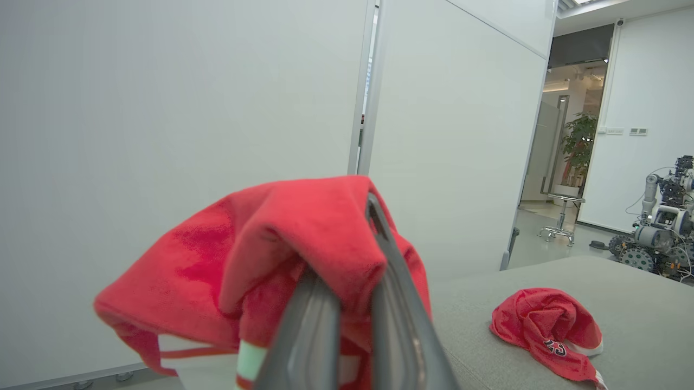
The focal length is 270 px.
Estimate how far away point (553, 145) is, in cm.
407.2
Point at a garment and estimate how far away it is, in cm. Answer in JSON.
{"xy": [543, 321], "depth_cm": 43.8}
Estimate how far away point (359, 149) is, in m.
0.859
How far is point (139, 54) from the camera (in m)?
0.534
